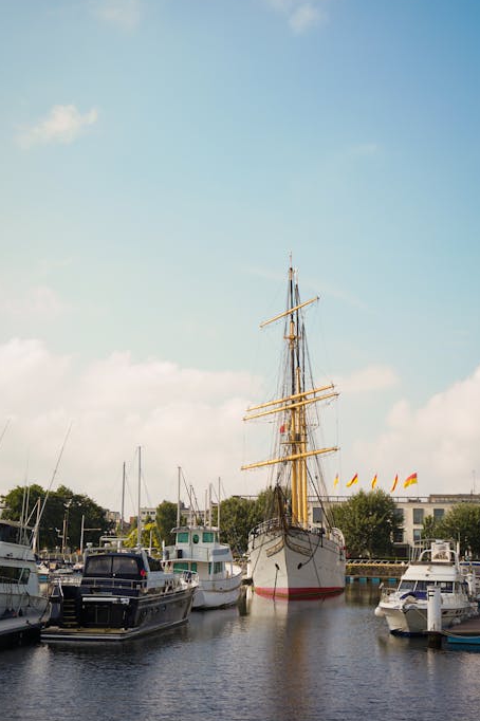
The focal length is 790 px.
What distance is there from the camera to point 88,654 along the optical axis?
32935mm

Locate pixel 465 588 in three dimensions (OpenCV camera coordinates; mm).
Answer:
(13689, 13854, 47843)

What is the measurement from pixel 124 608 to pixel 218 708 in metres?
11.8

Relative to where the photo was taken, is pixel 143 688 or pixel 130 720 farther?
pixel 143 688

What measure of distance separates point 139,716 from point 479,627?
22575mm

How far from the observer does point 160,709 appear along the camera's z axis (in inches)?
969

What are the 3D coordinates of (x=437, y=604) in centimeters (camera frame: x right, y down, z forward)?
(933, 1156, 3731)

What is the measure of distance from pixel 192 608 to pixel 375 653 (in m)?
23.6

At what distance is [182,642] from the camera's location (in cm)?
3922

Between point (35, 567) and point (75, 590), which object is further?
point (35, 567)

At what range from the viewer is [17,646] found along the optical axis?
35.1m

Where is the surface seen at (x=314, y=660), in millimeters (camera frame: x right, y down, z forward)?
(3323, 13387, 35169)

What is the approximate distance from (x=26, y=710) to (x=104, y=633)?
11112 mm

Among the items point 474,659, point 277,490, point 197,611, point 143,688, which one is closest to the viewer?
point 143,688

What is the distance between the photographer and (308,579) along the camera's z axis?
236ft

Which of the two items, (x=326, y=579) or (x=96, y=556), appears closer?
(x=96, y=556)

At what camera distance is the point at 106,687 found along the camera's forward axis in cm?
2712

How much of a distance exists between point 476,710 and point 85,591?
18.1m

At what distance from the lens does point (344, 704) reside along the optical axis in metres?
25.9

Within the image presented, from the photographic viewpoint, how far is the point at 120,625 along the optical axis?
36.0 metres

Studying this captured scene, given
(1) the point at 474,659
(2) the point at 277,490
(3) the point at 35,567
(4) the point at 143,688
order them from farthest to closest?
(2) the point at 277,490 → (3) the point at 35,567 → (1) the point at 474,659 → (4) the point at 143,688

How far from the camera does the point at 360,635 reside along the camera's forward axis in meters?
43.6

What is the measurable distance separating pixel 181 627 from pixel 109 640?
36.9ft
